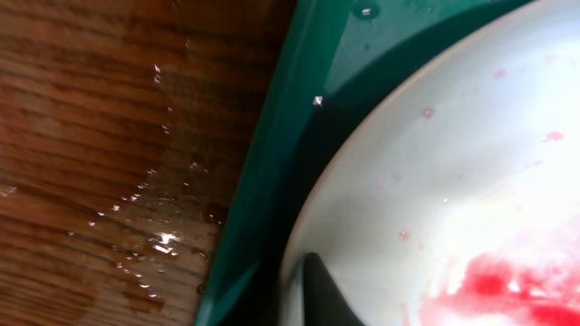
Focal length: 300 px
What's the z-distance of point x=197, y=43 from the camera?

about 8.4 centimeters

Distance of the plate at x=435, y=163 from the lens?

about 9.2 centimeters

Seen from the camera, which is farther off, point x=393, y=282 or point x=420, y=106?

point x=393, y=282

Depth estimate for point x=522, y=177, please.

about 9.4 centimeters

Is point x=445, y=294 less than 5 centimeters from the camera?

no

Find the distance between point x=259, y=185 and the camera.

about 9.8 centimeters

Depth of point x=287, y=219 from the viewer?

about 10.1 centimeters

